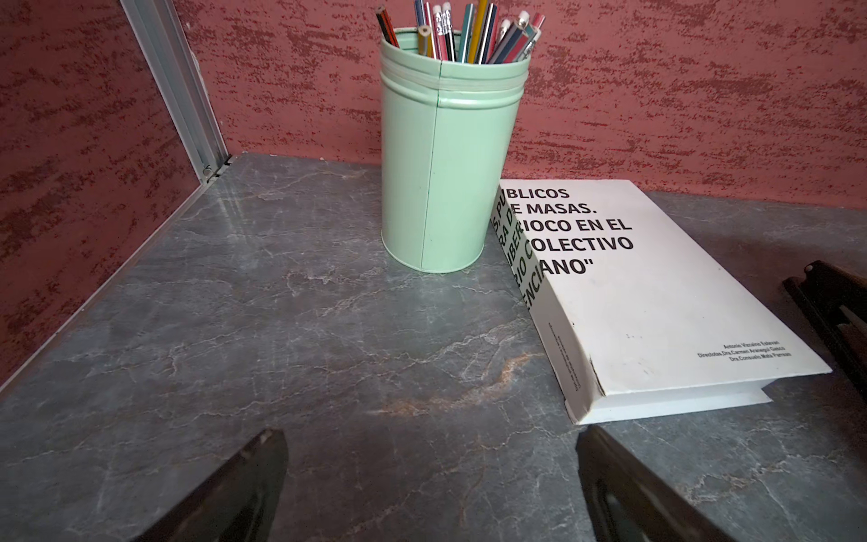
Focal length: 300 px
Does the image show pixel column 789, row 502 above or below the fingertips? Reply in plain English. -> Pixel column 789, row 502 appears below the fingertips in the image.
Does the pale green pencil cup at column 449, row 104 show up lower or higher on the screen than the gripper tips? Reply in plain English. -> The pale green pencil cup at column 449, row 104 is higher in the photo.
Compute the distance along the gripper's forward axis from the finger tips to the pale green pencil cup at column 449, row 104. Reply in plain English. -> Approximately 14.3 centimetres.
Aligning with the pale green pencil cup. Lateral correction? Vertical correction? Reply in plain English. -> You'd go 1.2 centimetres to the right and 8.8 centimetres up.
